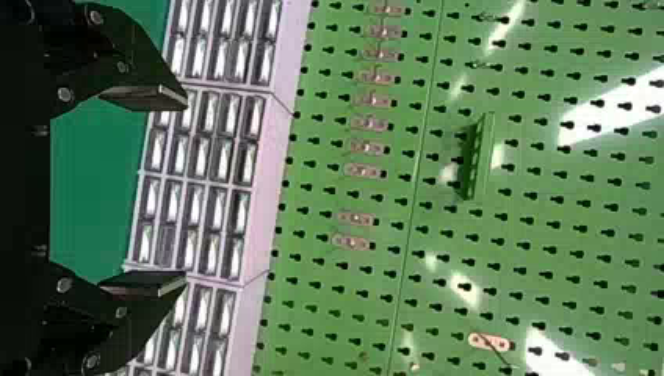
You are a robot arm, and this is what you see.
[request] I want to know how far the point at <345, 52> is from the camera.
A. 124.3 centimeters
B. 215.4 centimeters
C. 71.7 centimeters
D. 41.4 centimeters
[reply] C. 71.7 centimeters
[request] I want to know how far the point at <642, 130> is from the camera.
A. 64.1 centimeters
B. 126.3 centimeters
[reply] A. 64.1 centimeters
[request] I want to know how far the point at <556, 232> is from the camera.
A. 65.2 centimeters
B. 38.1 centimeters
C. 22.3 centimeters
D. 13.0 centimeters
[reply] A. 65.2 centimeters
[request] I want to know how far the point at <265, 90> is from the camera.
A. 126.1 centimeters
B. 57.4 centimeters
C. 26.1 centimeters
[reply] B. 57.4 centimeters
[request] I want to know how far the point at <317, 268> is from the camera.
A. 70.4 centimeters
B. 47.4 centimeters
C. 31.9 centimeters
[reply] A. 70.4 centimeters
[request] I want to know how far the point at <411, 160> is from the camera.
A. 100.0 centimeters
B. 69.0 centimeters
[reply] B. 69.0 centimeters
